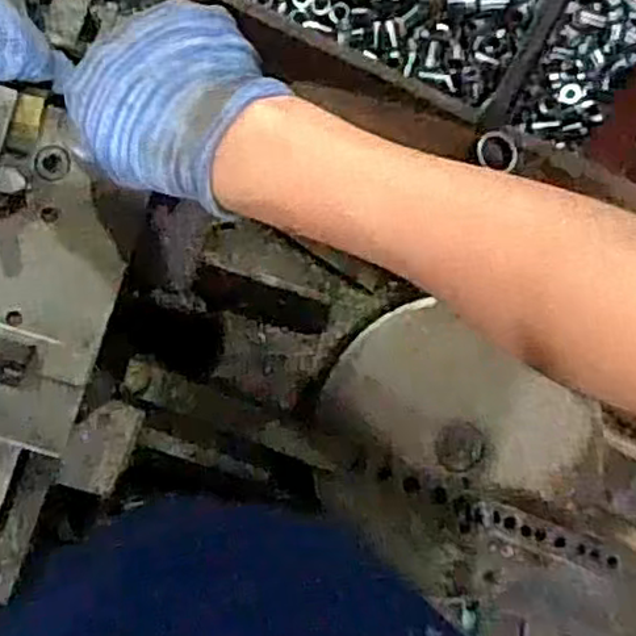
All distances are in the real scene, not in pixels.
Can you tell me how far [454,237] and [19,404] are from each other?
9.98 inches

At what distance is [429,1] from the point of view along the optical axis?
602mm

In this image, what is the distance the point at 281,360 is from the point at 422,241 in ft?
0.835

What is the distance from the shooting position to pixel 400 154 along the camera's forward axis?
33.6 centimetres

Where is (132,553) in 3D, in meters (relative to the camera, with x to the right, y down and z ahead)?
(-0.112, 0.139, 0.512)

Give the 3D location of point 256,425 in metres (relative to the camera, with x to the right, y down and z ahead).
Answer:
(-0.039, 0.065, 0.536)

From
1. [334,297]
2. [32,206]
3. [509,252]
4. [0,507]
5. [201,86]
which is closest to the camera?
[509,252]

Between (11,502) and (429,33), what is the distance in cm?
42.7

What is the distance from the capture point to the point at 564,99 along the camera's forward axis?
0.636 m

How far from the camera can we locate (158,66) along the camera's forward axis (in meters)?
0.356

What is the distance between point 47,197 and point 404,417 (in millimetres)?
259

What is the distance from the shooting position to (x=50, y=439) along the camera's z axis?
0.456 m

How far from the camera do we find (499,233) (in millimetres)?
319

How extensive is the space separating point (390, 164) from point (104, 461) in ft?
0.914

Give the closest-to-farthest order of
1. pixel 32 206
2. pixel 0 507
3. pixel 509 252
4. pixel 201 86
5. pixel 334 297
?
pixel 509 252, pixel 201 86, pixel 32 206, pixel 0 507, pixel 334 297

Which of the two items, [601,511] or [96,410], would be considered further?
[601,511]

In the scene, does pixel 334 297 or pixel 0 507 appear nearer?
pixel 0 507

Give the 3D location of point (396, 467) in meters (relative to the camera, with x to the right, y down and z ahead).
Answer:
(0.046, 0.089, 0.539)

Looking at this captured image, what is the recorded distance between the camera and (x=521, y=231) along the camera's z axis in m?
0.317

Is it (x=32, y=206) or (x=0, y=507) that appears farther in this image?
(x=0, y=507)

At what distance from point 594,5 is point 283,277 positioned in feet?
1.013

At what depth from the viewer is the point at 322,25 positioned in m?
0.609

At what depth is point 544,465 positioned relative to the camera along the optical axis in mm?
575
